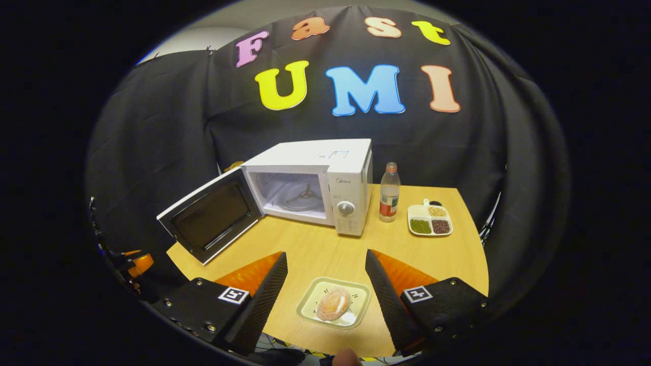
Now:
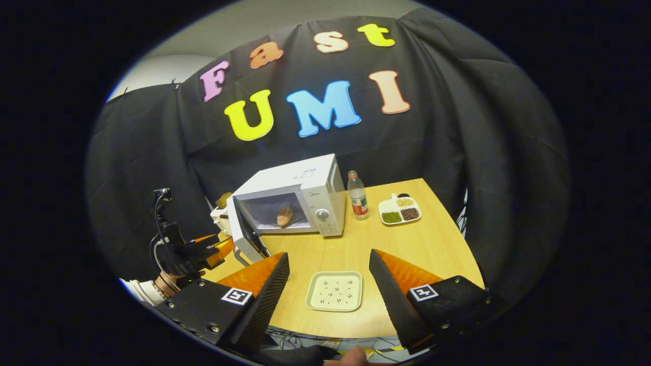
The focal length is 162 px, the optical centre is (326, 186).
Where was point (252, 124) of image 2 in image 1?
[282, 94]
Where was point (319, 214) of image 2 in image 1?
[342, 207]
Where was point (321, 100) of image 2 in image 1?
[365, 81]
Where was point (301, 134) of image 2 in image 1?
[335, 112]
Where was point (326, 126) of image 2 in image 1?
[365, 109]
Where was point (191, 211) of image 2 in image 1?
[197, 177]
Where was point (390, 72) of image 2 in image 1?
[444, 69]
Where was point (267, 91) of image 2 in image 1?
[306, 63]
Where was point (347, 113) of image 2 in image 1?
[390, 100]
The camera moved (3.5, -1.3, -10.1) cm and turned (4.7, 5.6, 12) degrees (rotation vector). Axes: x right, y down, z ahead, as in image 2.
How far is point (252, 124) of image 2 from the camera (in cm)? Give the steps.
Same point in image 1: (282, 94)
Lens distortion: too large to triangulate
Depth ≈ 78.7 cm
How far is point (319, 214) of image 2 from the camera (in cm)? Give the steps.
Same point in image 1: (342, 207)
Lens distortion: small
Without the rotation = (342, 207) rotated by (-4.7, -5.6, -12) degrees = (332, 218)
Disparity in x = 332 - 319 = 13 px
Pixels from centre = 332 - 326 = 6 px
Depth = (focal length * move right - pixels from centre * move ahead) / disparity = (162 * 3.5 - 6 * (-10.1)) / 13 = (567 - (-60.6)) / 13 = 627.6 / 13 = 48.3 cm
